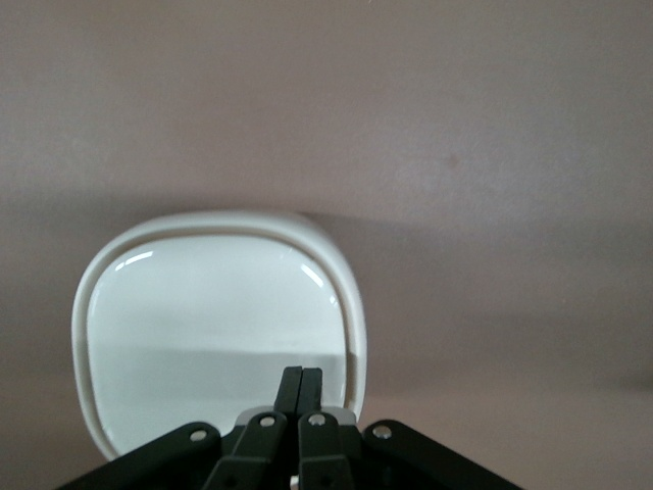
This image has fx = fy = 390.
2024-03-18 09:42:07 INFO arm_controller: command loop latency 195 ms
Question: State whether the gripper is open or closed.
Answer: It looks closed.

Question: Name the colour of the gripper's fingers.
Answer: The gripper's fingers are black.

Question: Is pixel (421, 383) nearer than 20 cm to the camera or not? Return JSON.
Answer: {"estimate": false}

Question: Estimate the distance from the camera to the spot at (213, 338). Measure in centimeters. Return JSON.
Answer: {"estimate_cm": 17.6}

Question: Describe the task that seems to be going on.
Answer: The gripper is positioned over the edge of a white, rounded dish-like object, perhaps to pick it up or place something on it.

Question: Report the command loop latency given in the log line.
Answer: The command loop latency is 195 ms.

